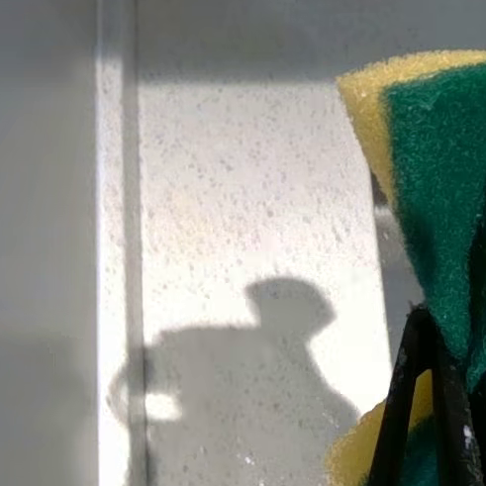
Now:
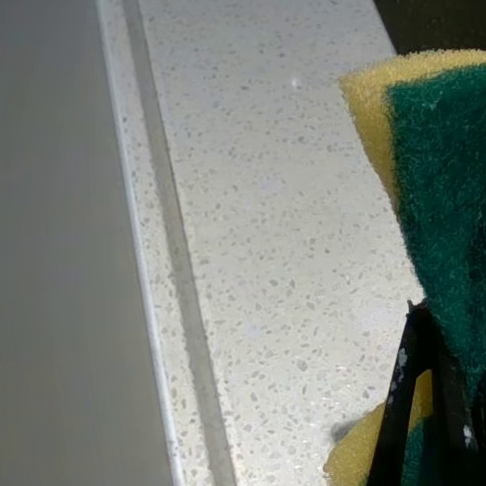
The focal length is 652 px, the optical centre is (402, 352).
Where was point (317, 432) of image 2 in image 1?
out of view
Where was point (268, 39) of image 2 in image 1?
[268, 308]
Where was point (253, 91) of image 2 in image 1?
[244, 372]
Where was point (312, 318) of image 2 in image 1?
out of view
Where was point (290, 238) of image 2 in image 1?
out of view
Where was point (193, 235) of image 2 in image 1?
out of view
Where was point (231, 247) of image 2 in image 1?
out of view
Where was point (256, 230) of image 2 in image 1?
out of view
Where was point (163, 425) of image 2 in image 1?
out of view
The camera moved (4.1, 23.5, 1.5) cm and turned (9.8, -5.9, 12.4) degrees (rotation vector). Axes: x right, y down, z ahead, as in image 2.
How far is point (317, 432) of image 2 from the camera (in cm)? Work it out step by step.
Match in image 1: out of view, so can't triangulate
Depth by eye ≈ 29.0 cm
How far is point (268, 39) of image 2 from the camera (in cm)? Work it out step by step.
Match in image 1: (268, 308)
Lens distortion: small
With the camera's turn undone = (268, 308) rotated by (-9.8, 5.9, -12.4) degrees = (342, 441)
Disparity in y = 441 - 39 = 402 px
Pixels from centre = 441 - 352 = 89 px
Depth = (focal length · move down - pixels from centre · move ahead) / disparity = (652 · 23.5 - 89 · 1.5) / 402 = (15322 - 133.5) / 402 = 15188.5 / 402 = 37.8 cm
